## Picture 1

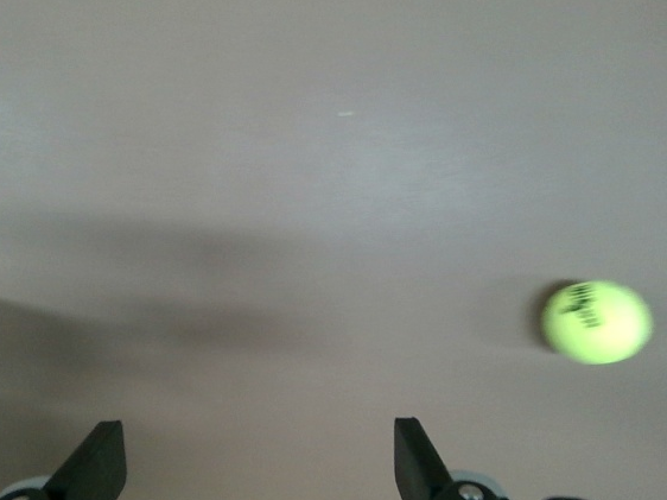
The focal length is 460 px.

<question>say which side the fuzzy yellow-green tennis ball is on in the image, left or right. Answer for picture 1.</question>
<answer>right</answer>
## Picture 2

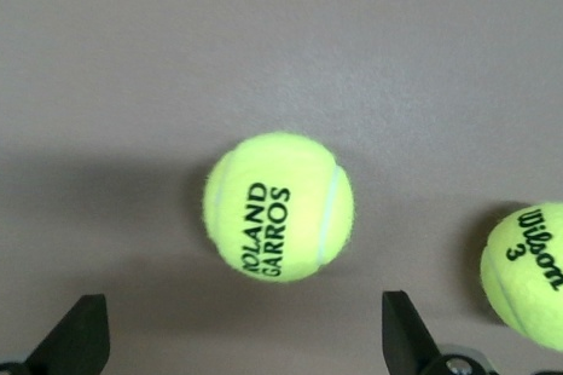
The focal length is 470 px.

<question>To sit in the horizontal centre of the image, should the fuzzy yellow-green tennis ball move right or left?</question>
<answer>left</answer>
